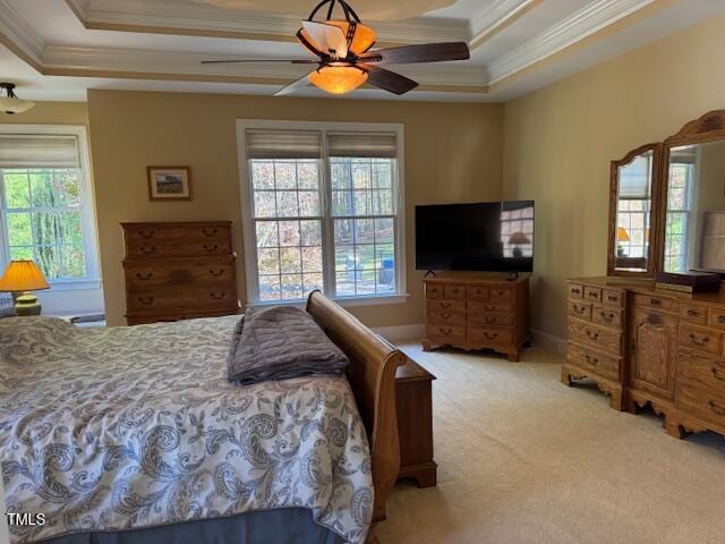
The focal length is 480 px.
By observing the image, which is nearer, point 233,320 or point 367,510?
point 367,510

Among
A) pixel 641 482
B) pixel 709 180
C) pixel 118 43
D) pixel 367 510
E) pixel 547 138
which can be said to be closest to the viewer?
pixel 367 510

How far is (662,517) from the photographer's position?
2289 mm

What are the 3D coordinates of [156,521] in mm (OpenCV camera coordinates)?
(-793, 963, 1850)

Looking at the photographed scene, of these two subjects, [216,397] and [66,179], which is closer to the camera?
[216,397]

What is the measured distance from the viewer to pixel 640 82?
3.78 m

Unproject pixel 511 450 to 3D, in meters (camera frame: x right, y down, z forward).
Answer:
(0.91, 1.09, 2.94)

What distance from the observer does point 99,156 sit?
4.51m

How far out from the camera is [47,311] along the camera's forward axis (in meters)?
5.58

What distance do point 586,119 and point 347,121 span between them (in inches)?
91.9

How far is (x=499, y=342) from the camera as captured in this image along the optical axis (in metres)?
4.68

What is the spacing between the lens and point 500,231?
476 centimetres

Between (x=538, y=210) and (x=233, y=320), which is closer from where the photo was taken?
(x=233, y=320)

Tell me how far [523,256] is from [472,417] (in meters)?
1.86

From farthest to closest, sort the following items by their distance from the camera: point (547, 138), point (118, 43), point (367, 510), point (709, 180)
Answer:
point (547, 138), point (118, 43), point (709, 180), point (367, 510)

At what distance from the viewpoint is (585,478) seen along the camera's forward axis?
262 cm

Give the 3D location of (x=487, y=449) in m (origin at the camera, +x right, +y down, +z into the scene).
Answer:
(0.77, 1.10, 2.96)

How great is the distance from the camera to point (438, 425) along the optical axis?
3.30 meters

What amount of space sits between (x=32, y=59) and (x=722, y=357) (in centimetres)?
523

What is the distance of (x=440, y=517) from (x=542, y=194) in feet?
12.1

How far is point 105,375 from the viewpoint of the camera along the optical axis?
7.61ft

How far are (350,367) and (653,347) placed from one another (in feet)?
7.01

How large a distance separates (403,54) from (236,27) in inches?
72.1
